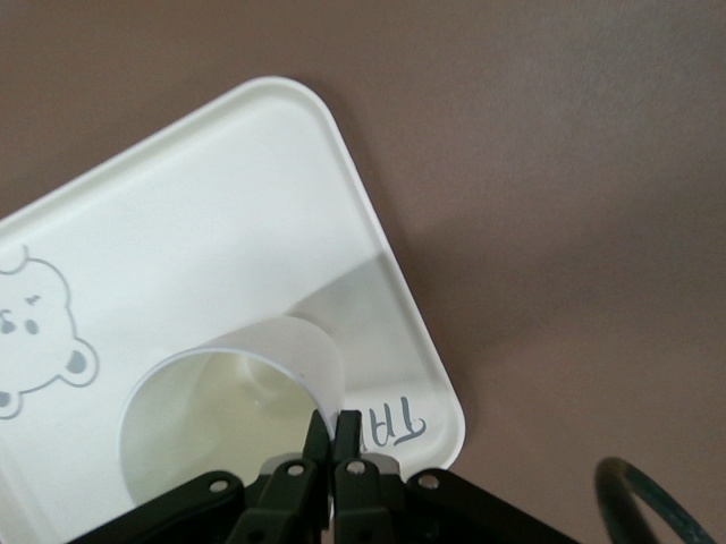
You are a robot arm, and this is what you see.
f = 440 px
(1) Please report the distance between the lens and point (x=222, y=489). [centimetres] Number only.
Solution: 10.8
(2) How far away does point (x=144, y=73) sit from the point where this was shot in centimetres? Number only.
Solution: 22.7
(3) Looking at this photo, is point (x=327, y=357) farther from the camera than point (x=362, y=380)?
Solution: nope
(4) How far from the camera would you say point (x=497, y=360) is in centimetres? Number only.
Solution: 22.6
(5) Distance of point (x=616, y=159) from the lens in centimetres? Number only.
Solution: 20.2
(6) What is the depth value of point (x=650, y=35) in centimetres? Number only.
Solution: 19.1
